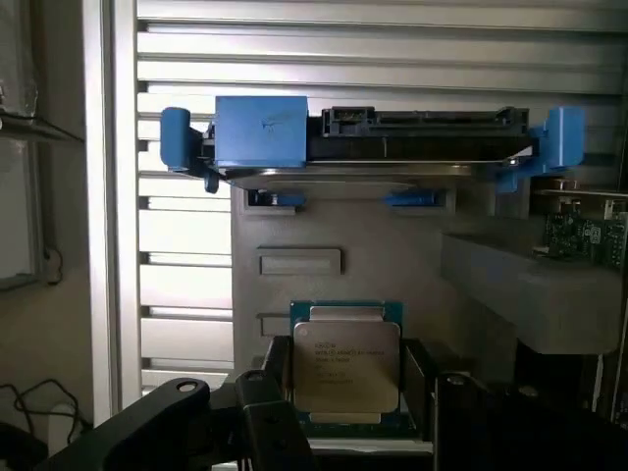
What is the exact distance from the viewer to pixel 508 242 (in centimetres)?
25.6

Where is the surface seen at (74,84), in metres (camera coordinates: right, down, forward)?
(-0.657, -0.427, 1.049)

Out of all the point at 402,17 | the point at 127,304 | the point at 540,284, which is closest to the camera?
the point at 540,284

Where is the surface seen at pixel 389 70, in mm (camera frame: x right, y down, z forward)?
(51, -114, 259)

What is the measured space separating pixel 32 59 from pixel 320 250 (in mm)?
1160

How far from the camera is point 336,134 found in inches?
4.44

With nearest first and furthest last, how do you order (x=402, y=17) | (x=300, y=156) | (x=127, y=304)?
1. (x=300, y=156)
2. (x=402, y=17)
3. (x=127, y=304)

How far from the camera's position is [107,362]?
0.28 meters

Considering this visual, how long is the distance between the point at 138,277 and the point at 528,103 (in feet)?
0.98

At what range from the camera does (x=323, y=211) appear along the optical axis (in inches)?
10.29

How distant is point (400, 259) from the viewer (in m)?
0.26

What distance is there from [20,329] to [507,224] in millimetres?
1380

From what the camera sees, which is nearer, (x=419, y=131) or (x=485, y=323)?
(x=419, y=131)

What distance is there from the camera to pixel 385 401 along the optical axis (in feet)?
0.45

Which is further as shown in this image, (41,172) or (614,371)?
(41,172)

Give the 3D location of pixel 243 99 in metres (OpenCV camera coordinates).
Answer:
(-0.019, -0.039, 0.108)

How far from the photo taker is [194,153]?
0.360ft

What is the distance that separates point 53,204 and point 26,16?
0.49 metres

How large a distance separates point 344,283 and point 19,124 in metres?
0.43

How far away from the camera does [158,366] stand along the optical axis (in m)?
0.29

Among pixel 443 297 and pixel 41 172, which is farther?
pixel 41 172

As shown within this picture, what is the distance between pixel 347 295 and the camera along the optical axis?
0.27 metres

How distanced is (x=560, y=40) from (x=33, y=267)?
123.0 cm
